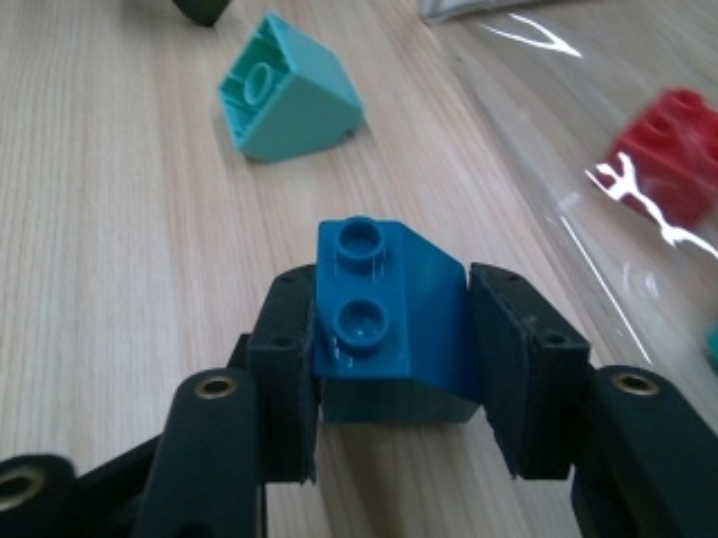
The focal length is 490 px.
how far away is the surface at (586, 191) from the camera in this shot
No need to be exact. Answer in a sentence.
Its depth is about 0.15 meters.

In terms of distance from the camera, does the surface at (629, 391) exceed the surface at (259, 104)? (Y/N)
N

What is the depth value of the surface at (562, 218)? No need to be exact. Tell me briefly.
0.15 meters.

